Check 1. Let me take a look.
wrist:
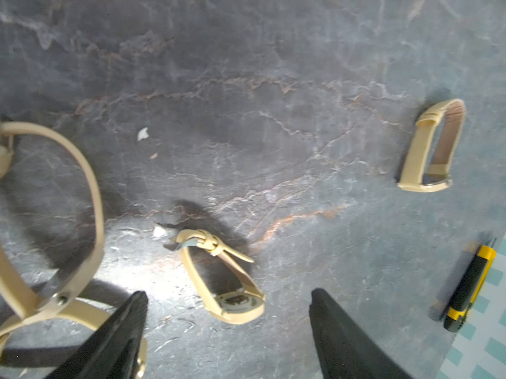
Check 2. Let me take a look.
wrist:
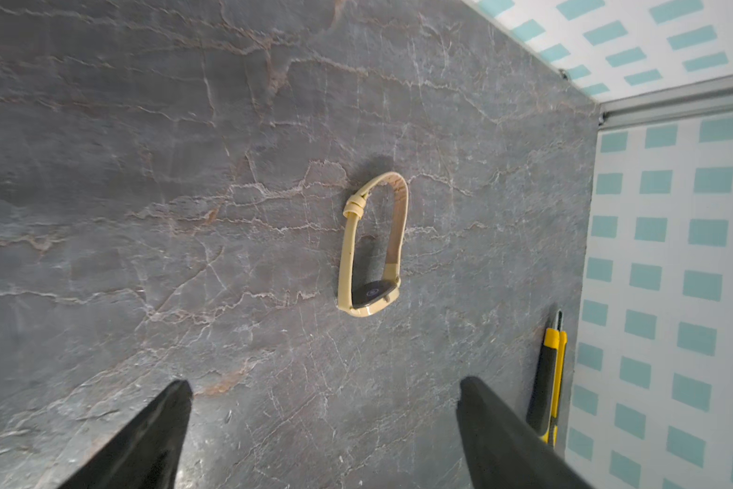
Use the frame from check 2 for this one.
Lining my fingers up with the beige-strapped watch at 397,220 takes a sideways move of 52 millimeters right.
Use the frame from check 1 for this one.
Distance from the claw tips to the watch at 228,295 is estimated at 68 millimeters.
